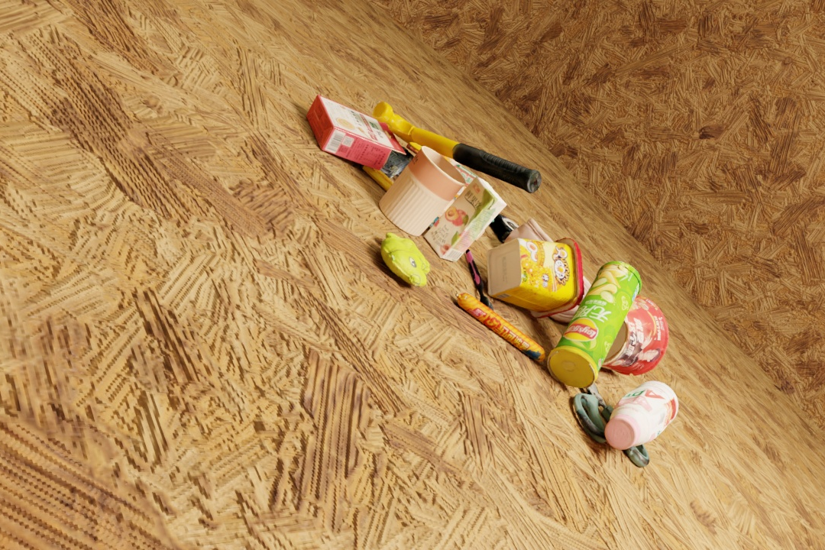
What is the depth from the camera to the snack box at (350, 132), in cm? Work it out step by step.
Edge pixels: (306, 116), (404, 158)
Real size parallel to the image plane: about 16.4 cm
Size in the image = sqrt((404 - 306)^2 + (158 - 116)^2) = 107 px
Focal length: about 700 px
Depth = focal length * real size / size in the image = 700 * 16.4 / 107 = 107.3 cm
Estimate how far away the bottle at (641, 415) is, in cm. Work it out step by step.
Edge pixels: (669, 386), (610, 446)
Real size parallel to the image plane: about 11.2 cm
Size in the image = sqrt((669 - 610)^2 + (446 - 386)^2) = 84 px
Depth = focal length * real size / size in the image = 700 * 11.2 / 84 = 93.3 cm
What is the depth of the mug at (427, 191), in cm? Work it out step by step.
Edge pixels: (448, 159), (397, 226)
Real size parallel to the image plane: about 12.4 cm
Size in the image = sqrt((448 - 397)^2 + (226 - 159)^2) = 84 px
Depth = focal length * real size / size in the image = 700 * 12.4 / 84 = 103.3 cm
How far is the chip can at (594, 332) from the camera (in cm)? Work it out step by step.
Edge pixels: (625, 262), (564, 384)
Real size parallel to the image plane: about 19.8 cm
Size in the image = sqrt((625 - 564)^2 + (384 - 262)^2) = 136 px
Depth = focal length * real size / size in the image = 700 * 19.8 / 136 = 101.9 cm
